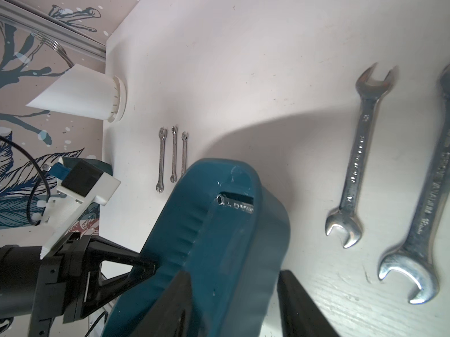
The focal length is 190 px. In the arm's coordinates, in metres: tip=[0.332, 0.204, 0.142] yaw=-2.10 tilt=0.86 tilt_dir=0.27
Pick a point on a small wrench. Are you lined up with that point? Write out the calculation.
Small wrench: at (163, 130)
Going straight down, the gripper lands at: (314, 234)
Gap right in the image ≈ -0.283 m
Gap up in the image ≈ 0.151 m
Image right, in the arm's axes = (cos(yaw), sin(yaw)) = (cos(-2.10), sin(-2.10)) = (-0.505, -0.863)
Image up, in the arm's axes = (-sin(yaw), cos(yaw)) = (0.863, -0.505)
Move = gap right · image right + gap up · image up = -0.283 · (-0.505, -0.863) + 0.151 · (0.863, -0.505) = (0.273, 0.168) m
Goal = tip + move = (0.332, 0.204) + (0.273, 0.168) = (0.605, 0.372) m
Length of the move = √(0.273² + 0.168²) = 0.321 m
Lined up (within 0.02 m)? 0.321 ≥ 0.02, so no
